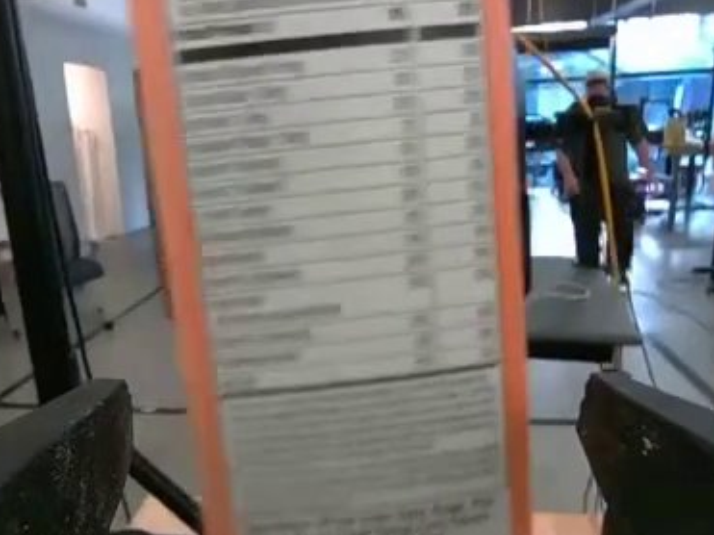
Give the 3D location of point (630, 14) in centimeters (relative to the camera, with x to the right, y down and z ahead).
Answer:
(205.8, -191.7, 498.7)

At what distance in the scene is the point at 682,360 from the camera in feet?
11.081

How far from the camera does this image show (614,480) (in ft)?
0.335

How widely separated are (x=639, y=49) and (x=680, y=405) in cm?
551.0

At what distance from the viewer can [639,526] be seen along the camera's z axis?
9.7cm

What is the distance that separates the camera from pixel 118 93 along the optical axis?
4452 mm

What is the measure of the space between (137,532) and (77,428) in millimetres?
766

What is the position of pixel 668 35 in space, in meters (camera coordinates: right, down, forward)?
(2.300, -1.720, 4.902)

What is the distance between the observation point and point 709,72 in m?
4.927

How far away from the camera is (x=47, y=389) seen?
24.55 inches

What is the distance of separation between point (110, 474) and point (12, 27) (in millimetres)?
586

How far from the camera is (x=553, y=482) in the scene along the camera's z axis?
236.0cm

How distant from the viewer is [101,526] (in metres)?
0.091

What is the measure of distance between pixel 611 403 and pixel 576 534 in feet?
2.637

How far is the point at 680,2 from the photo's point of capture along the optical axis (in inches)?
195.89

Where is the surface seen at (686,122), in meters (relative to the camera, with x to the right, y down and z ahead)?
(2.452, -1.087, 4.946)
